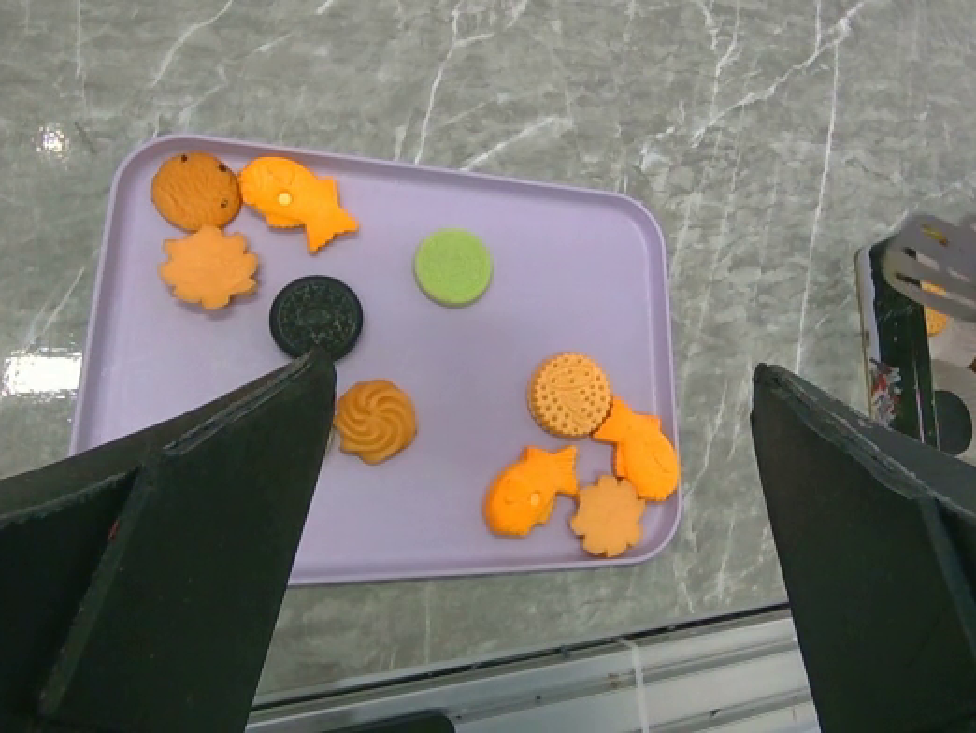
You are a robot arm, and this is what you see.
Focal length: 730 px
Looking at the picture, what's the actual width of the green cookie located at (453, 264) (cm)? 4.3 centimetres
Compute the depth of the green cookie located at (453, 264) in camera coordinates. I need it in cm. 41.5 centimetres
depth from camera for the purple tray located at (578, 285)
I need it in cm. 44.8 centimetres
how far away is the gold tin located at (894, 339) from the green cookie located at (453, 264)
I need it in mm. 305 millimetres
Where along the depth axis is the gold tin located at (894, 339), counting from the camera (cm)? 50.1 centimetres
